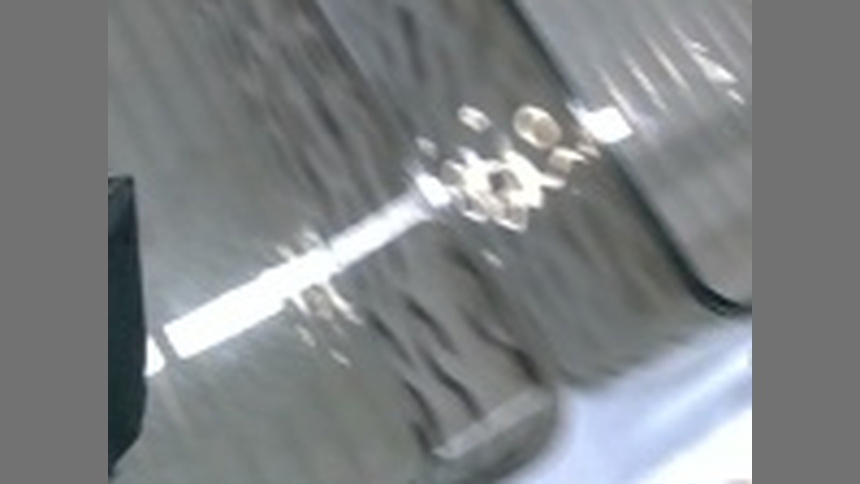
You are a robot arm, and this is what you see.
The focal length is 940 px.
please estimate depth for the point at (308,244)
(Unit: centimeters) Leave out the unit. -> 23.2
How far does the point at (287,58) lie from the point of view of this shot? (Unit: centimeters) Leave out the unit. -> 19.7
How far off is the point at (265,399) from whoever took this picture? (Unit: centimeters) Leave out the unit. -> 21.8
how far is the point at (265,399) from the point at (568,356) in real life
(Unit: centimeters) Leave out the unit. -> 7.1
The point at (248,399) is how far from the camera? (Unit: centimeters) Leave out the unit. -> 21.7
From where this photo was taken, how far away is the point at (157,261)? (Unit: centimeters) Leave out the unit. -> 22.3
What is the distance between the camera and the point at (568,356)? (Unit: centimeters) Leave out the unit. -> 22.2
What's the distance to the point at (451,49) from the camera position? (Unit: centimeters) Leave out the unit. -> 20.7
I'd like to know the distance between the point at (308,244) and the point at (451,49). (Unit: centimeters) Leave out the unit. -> 6.1
